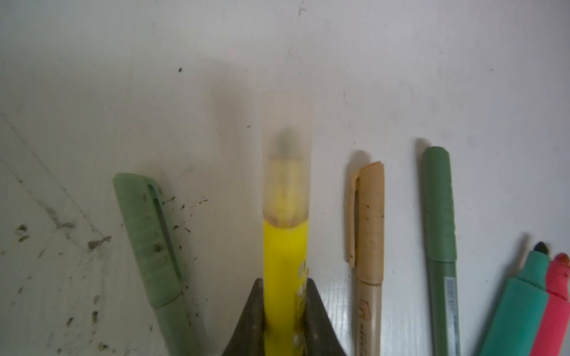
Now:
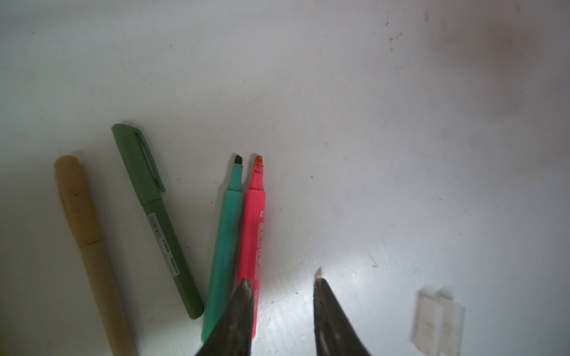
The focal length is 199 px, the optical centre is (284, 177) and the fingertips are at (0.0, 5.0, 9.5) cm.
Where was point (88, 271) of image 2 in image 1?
[371, 316]
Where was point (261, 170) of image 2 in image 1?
[567, 273]
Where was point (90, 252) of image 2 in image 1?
[377, 294]
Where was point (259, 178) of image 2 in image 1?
[565, 284]
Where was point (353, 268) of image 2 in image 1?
out of view
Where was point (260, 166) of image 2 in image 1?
[567, 268]
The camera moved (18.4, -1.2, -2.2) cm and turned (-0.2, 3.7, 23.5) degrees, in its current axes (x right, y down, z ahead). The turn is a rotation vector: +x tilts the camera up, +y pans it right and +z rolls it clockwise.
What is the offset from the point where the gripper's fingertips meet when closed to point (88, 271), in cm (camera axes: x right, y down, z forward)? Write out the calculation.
In image 1: (371, 316)
Lens distortion: small
With the camera's turn undone = (371, 316) rotated by (0.2, -3.7, -23.5) degrees = (402, 268)
Parallax in x = 402 − 88 = 314 px
Pixels from centre = 402 − 284 = 118 px
Depth = (focal length × move right − pixels from centre × move ahead) / parallax = (199 × 18.4 − 118 × (-2.2)) / 314 = (3661.6 − (-259.6)) / 314 = 3921.2 / 314 = 12.5 cm
Right of the camera ≈ -12.3 cm
Down from the camera ≈ 5.6 cm
Offset = (right, down, depth) − fingertips = (-12.3, 5.6, 12.5) − (0.0, 5.0, 9.5) = (-12.3, 0.6, 3.0) cm
Between the fingers? no
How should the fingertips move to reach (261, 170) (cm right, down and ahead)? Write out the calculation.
In image 1: (567, 273)
Lens distortion: small
With the camera's turn undone = (567, 273) rotated by (0.2, -3.7, -23.5) degrees = (544, 156)
Parallax in x = 544 − 261 = 283 px
Pixels from centre = 544 − 284 = 260 px
Depth = (focal length × move right − pixels from centre × move ahead) / parallax = (199 × 18.4 − 260 × (-2.2)) / 283 = (3661.6 − (-572)) / 283 = 4233.6 / 283 = 15.0 cm
Right of the camera = (x − centre x) × depth / focal length = (261 − 284) × 15.0 / 199 = -1.7 cm
Down from the camera = (y − centre y) × depth / focal length = (170 − 177) × 15.0 / 199 = -0.5 cm
Offset = (right, down, depth) − fingertips = (-1.7, -0.5, 15.0) − (0.0, 5.0, 9.5) = (-1.7, -5.5, 5.5) cm
Between the fingers? no
